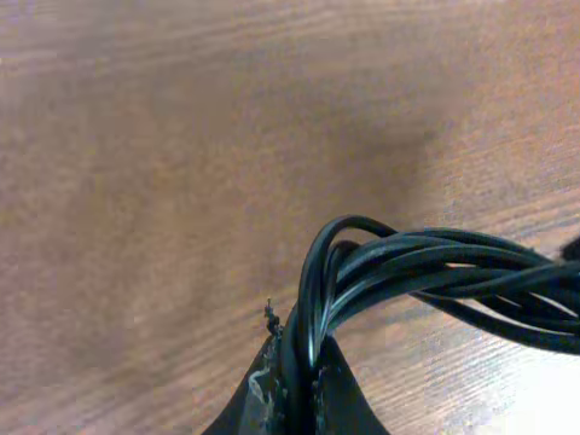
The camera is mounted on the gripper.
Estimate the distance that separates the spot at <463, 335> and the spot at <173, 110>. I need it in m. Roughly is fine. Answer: 0.18 meters.
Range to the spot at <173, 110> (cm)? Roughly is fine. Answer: 20 centimeters.
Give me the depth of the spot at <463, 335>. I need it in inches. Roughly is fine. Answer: 7 inches.
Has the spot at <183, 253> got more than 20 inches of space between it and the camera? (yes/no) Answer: No.
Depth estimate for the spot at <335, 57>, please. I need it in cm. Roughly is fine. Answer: 22 centimeters.
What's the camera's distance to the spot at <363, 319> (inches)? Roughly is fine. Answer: 7 inches.
